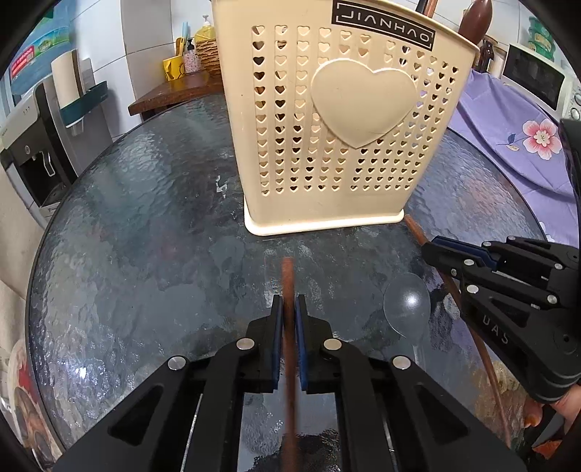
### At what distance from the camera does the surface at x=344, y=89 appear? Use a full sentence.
Looking through the camera, the surface at x=344, y=89 is about 0.08 m away.

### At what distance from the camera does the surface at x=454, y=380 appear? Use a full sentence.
Looking through the camera, the surface at x=454, y=380 is about 0.10 m away.

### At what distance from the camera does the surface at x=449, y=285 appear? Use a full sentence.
Looking through the camera, the surface at x=449, y=285 is about 0.13 m away.

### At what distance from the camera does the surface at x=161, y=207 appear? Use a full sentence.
Looking through the camera, the surface at x=161, y=207 is about 0.18 m away.

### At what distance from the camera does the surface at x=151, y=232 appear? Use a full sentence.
Looking through the camera, the surface at x=151, y=232 is about 0.16 m away.

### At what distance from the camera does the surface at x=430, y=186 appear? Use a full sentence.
Looking through the camera, the surface at x=430, y=186 is about 0.21 m away.

